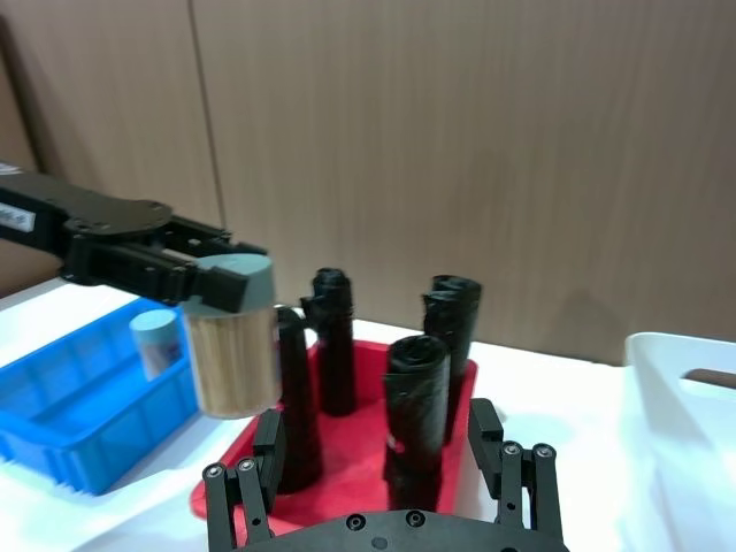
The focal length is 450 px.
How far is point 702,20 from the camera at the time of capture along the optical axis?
41.1 cm

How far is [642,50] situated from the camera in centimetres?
43.6

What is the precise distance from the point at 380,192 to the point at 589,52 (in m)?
0.281

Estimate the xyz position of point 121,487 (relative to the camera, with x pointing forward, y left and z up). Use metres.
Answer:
(0.410, 0.224, -0.193)

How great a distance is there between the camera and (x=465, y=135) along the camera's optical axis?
0.533 metres

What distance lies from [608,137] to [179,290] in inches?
18.31

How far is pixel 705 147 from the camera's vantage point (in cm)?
44.7

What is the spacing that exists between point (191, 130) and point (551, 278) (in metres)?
0.557

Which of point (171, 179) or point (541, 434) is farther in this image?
point (171, 179)

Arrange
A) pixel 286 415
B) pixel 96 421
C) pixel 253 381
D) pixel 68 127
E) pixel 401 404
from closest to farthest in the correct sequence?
pixel 253 381 < pixel 401 404 < pixel 286 415 < pixel 96 421 < pixel 68 127

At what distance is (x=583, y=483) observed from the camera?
0.406 meters

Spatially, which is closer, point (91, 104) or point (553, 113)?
point (553, 113)

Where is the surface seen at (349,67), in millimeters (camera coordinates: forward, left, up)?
(557, 21, 258)

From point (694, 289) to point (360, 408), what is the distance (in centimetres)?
39.5

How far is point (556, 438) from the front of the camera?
1.503 feet

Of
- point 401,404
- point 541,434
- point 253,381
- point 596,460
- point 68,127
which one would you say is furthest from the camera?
point 68,127

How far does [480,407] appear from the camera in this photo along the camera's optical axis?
154 millimetres

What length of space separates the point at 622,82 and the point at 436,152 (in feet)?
0.673

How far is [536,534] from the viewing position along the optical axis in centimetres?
11.1

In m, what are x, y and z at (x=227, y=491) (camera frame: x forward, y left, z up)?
(0.133, 0.041, -0.063)

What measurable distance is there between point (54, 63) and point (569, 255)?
84.3 centimetres

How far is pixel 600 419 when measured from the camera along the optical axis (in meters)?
0.484
